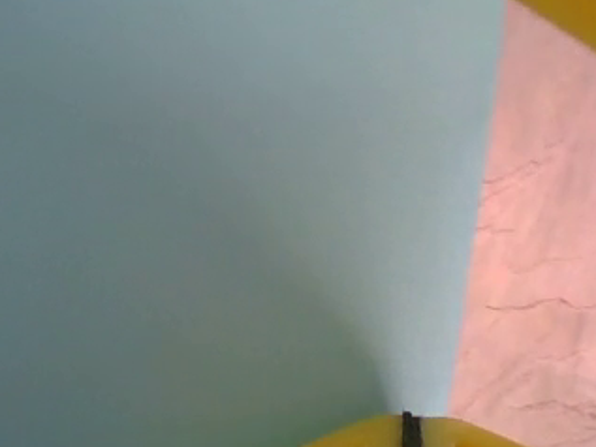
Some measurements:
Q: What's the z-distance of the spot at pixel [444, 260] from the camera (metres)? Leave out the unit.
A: 0.117
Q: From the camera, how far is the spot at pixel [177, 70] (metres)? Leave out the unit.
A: 0.076
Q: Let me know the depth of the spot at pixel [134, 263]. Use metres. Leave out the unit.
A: 0.081
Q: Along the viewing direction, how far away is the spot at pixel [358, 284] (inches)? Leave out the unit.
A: 4.1
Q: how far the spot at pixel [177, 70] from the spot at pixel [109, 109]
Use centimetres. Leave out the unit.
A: 0.8
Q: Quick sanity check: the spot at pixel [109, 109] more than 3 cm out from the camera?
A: Yep.
